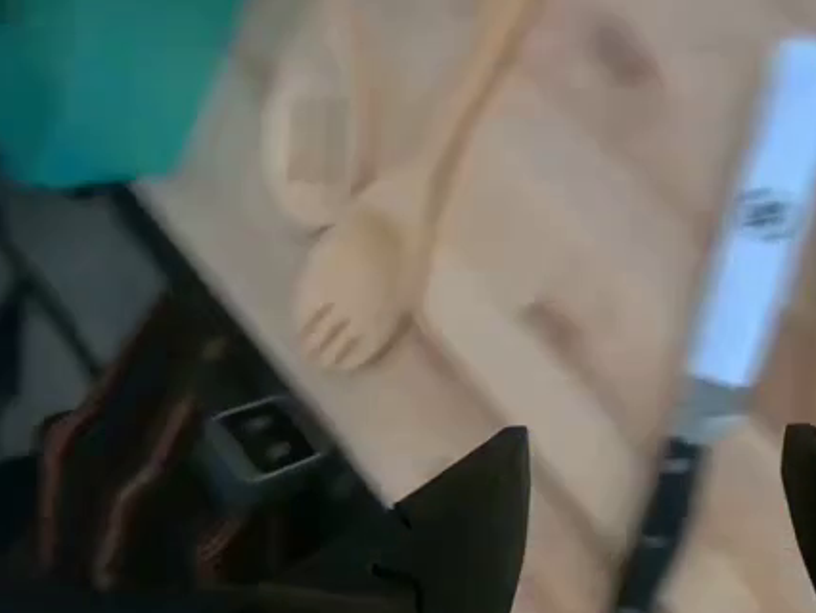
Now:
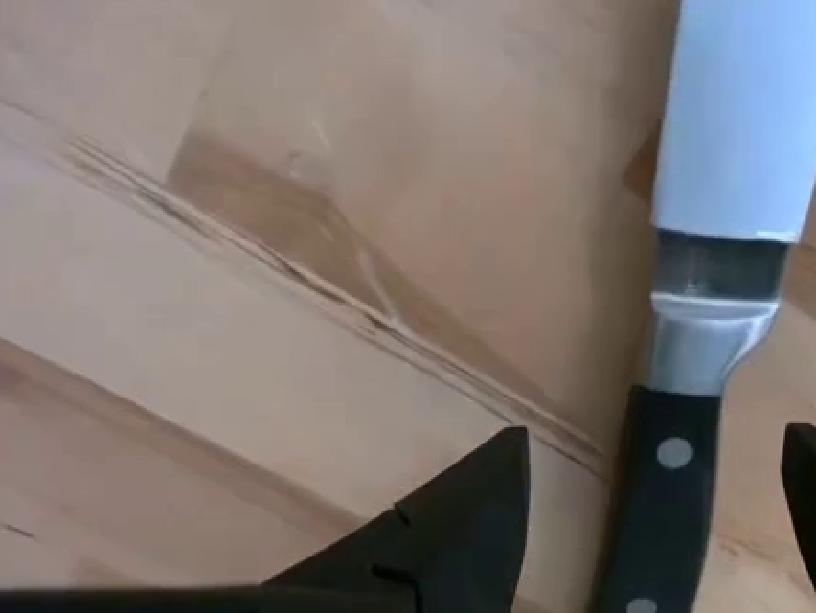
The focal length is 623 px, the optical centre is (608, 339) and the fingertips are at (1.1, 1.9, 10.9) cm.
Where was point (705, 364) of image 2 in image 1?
[698, 432]
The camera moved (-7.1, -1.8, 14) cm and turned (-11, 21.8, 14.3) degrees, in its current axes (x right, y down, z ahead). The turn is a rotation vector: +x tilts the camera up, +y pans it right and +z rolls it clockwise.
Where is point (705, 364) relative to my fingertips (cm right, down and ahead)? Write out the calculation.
In image 1: (698, 432)
Lens distortion: small
With the camera's turn undone = (698, 432) rotated by (11, -21.8, -14.3) degrees = (465, 317)
Parallax in x = 465 - 705 = -240 px
Pixels from centre = 465 - 608 = -143 px
Depth = (focal length * move right - pixels from centre * move ahead) / parallax = (623 * (-7.1) - (-143) * 14) / (-240) = (-4423.3 - (-2002)) / (-240) = -2421.3 / (-240) = 10.1 cm
Right of the camera = (x - centre x) * depth / focal length = (705 - 608) * 10.1 / 623 = 1.6 cm
Down from the camera = (y - centre y) * depth / focal length = (364 - 339) * 10.1 / 623 = 0.4 cm
Offset = (right, down, depth) - fingertips = (1.6, 0.4, 10.1) - (1.1, 1.9, 10.9) = (0.5, -1.5, -0.8) cm
Is that point where the fingertips would close? maybe
